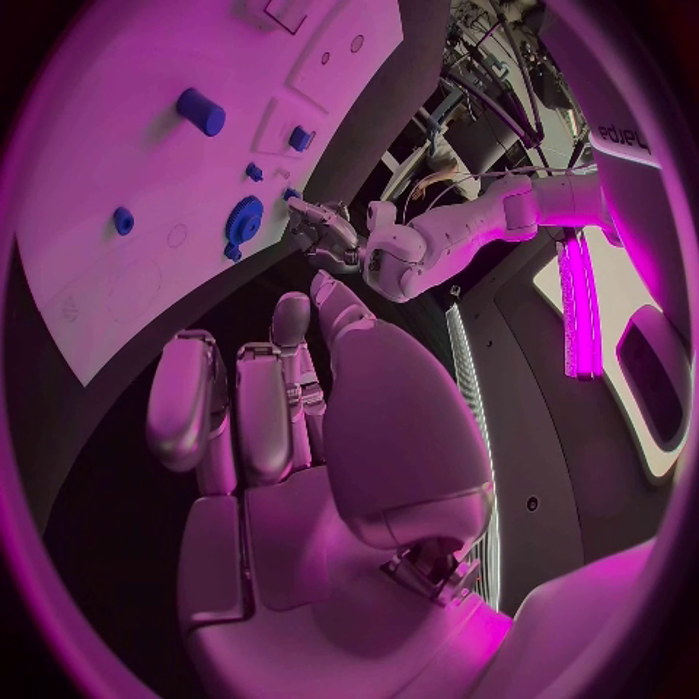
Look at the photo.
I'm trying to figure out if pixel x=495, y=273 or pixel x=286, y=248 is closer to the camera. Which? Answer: pixel x=286, y=248
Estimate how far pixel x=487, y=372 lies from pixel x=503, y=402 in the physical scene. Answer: about 0.37 m
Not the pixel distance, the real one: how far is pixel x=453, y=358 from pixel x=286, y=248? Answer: about 2.45 m
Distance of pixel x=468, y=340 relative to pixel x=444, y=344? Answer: about 0.31 m
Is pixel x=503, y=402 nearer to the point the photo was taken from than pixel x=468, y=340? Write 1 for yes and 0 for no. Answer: 1
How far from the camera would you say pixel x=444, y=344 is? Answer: about 2.36 m
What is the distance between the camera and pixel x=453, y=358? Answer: about 2.33 m
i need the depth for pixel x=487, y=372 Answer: about 1.69 m
